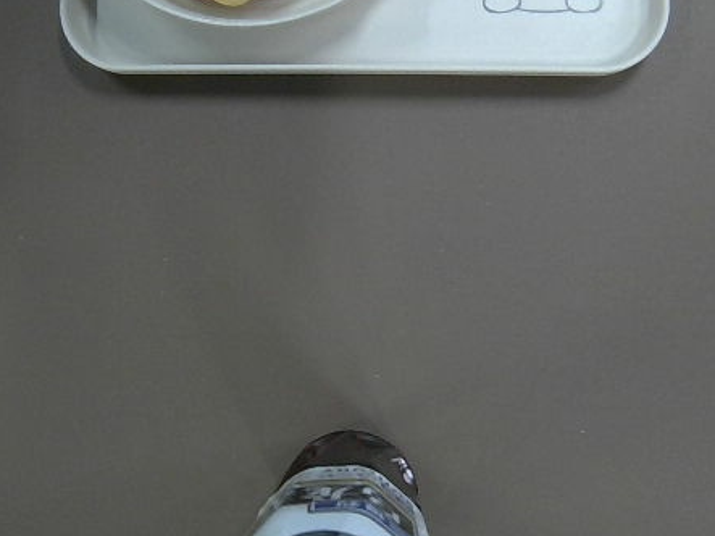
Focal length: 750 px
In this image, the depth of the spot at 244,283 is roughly 38 cm.
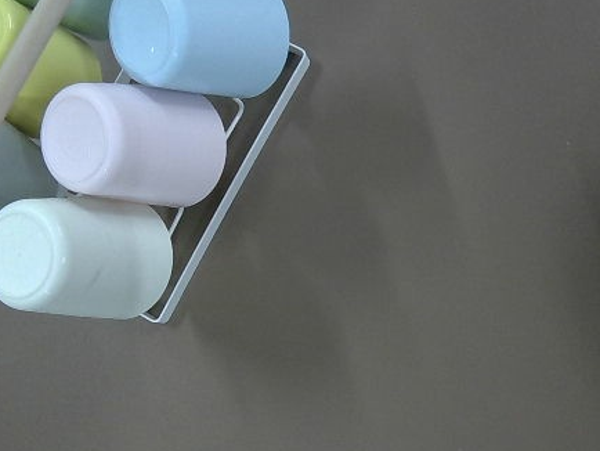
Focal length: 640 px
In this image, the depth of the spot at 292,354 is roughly 45 cm.
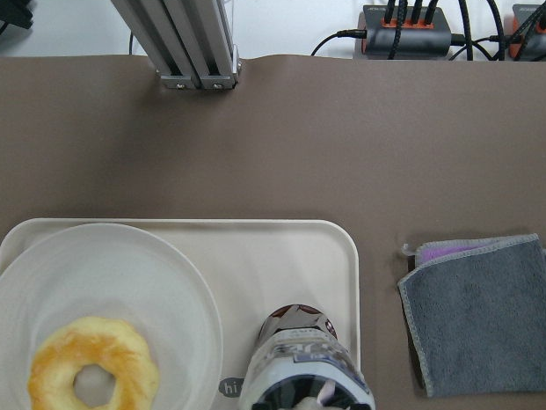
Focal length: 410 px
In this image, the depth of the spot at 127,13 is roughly 27 cm.
